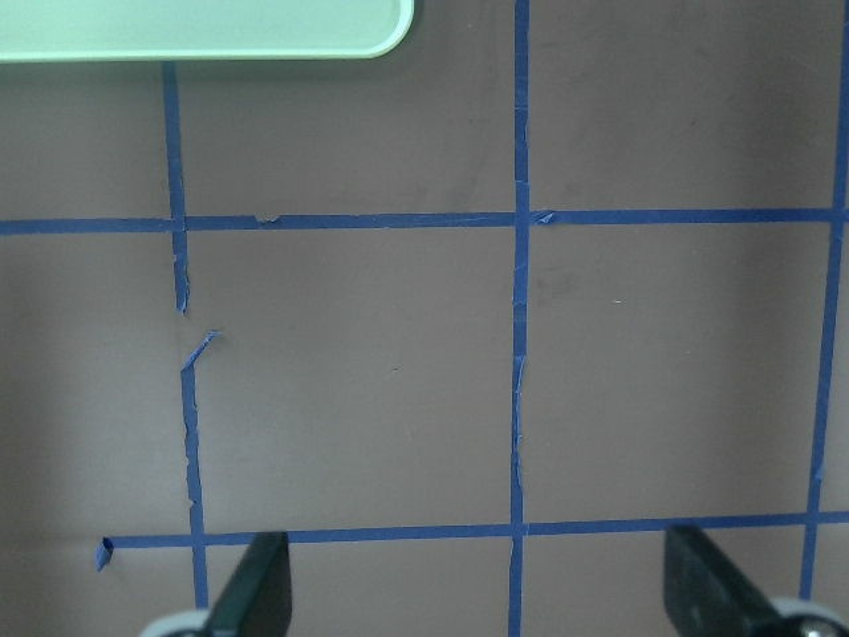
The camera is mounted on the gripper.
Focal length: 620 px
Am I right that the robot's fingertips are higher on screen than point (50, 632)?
Yes
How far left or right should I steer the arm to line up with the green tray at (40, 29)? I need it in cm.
Left 27 cm
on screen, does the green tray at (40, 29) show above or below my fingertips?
Above
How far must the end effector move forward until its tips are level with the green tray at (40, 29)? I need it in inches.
About 11 in
